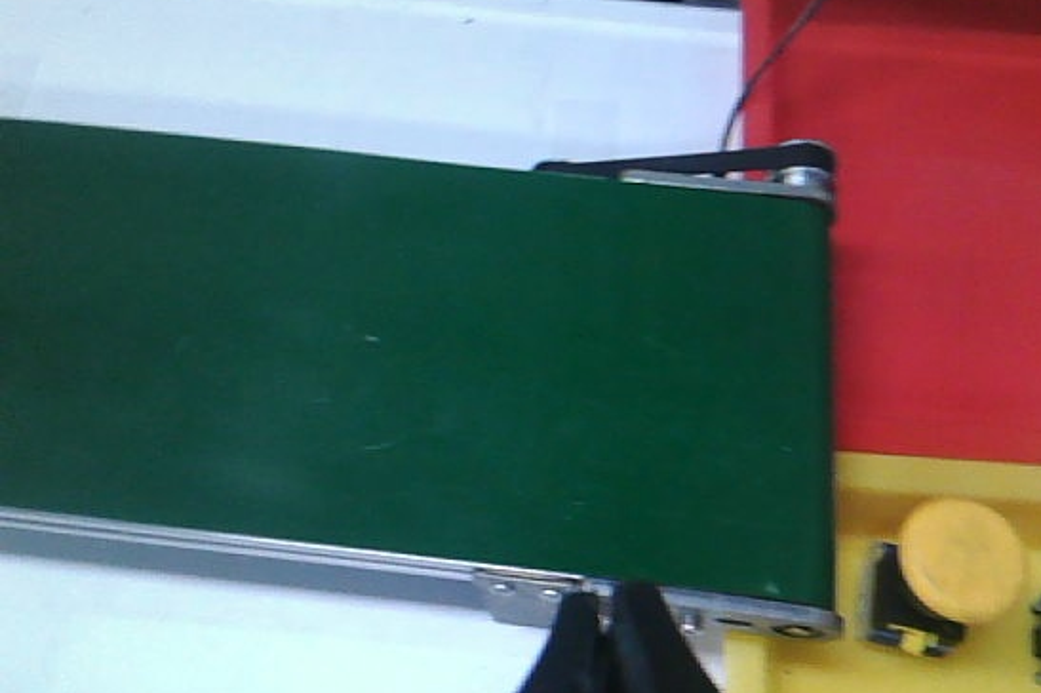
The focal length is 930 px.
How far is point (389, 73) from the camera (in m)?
0.456
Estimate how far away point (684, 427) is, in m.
0.306
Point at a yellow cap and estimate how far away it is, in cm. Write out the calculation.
Location: (958, 547)
Endpoints: (901, 561), (1024, 561)
Size in pixels = 1024 - 901 = 123 px
True size ≈ 3.6 cm
Distance from the camera = focal length × true size / size in pixels = 930 × 3.6 / 123 = 27.2 cm
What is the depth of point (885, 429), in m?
0.352
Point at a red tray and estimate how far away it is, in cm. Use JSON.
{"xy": [1021, 118], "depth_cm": 44.7}
